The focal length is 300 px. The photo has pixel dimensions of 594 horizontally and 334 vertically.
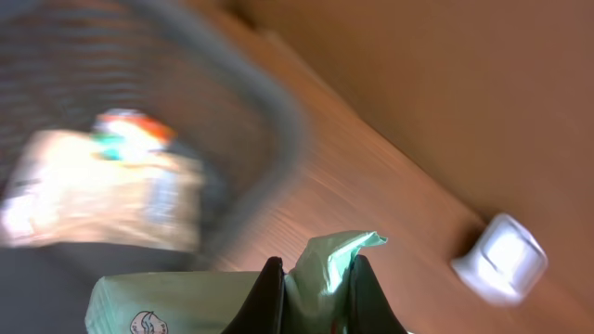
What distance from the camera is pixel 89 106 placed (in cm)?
46.7

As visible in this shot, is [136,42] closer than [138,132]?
No

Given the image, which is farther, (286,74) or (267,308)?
(286,74)

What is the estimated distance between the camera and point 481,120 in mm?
485

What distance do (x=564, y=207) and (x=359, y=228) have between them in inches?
13.52

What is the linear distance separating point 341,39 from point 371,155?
230mm

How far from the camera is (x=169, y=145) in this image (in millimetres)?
470

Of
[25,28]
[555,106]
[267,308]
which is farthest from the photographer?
[25,28]

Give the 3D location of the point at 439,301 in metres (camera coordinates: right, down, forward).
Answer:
(0.262, 0.248, 0.554)

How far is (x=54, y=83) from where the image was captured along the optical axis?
0.47 metres

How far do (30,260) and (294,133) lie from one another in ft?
1.42

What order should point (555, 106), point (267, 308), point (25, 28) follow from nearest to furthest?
point (267, 308) < point (555, 106) < point (25, 28)

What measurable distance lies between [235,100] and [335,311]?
546mm

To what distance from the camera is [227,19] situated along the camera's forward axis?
621mm

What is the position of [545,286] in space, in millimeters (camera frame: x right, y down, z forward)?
(521, 250, 630)

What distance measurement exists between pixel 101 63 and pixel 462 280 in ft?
2.48

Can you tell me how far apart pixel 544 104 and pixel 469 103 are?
0.10 m

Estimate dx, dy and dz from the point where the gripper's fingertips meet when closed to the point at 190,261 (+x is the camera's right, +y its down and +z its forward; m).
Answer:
(-0.159, 0.105, 0.350)

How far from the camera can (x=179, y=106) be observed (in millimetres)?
524

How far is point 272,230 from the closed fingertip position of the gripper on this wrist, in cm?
42.5

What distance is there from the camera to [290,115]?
0.59m

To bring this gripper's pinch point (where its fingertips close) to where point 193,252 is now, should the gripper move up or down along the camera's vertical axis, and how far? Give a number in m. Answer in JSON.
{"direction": "down", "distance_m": 0.093}

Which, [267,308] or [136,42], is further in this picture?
[136,42]

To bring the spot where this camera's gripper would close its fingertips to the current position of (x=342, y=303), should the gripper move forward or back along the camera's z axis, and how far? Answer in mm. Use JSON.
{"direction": "back", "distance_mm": 32}

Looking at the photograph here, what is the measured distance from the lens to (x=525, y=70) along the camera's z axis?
1.283 feet

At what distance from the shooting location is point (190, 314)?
100mm

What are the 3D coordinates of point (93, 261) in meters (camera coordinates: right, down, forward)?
(-0.278, 0.126, 0.404)
